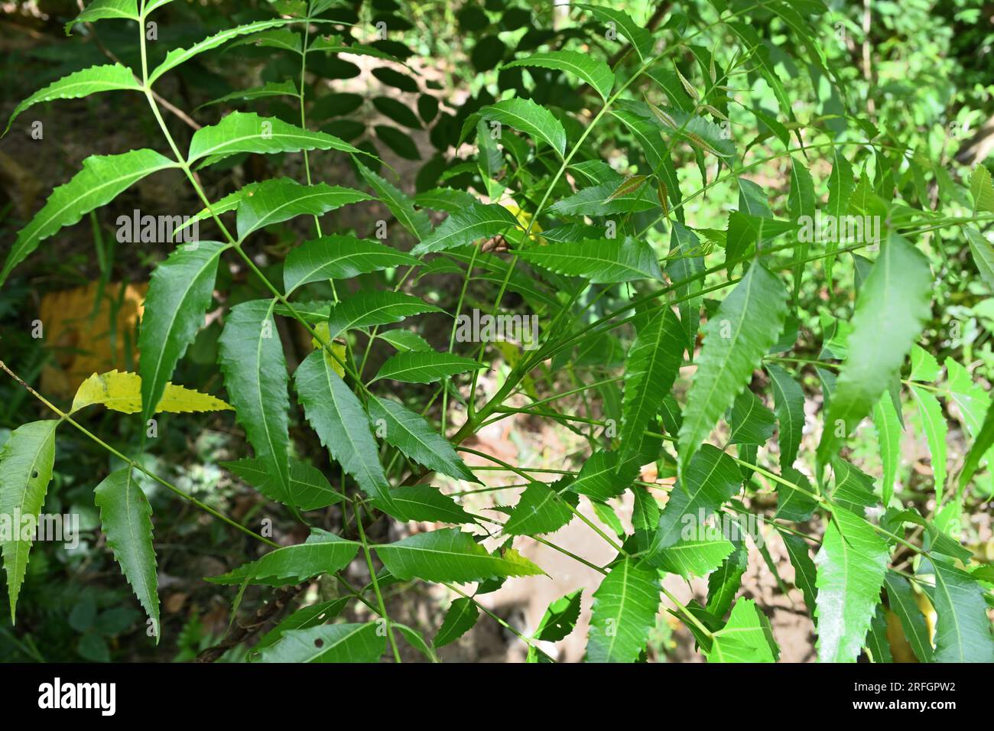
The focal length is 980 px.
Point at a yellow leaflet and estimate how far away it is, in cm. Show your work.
Position in the image: (130, 395)
Edges: (79, 389), (232, 409)
Size in the image = sqrt((232 - 79)**2 + (409 - 389)**2) = 154 px
Actual size ~ 6.2 cm
Depth = focal length * actual size / size in the image = 980 * 6.2 / 154 = 39.5 cm
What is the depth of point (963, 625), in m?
0.379
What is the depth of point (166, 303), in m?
0.323
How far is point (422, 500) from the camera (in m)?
0.406
